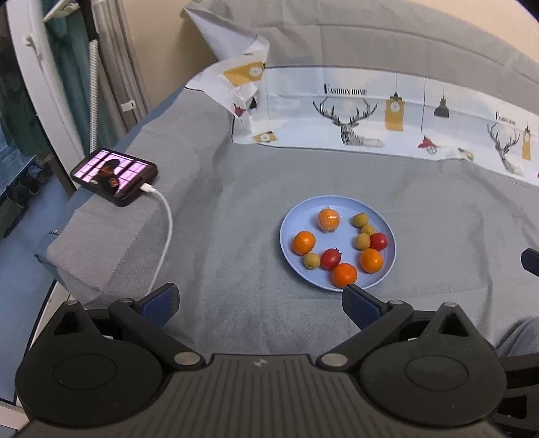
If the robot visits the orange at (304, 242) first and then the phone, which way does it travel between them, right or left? left
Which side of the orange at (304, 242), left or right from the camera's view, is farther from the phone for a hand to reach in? right
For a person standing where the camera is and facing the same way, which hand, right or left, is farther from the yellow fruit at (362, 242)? left
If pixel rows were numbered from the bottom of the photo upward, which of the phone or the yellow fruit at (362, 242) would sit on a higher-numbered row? the phone
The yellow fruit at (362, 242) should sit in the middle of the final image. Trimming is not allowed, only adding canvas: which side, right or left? right
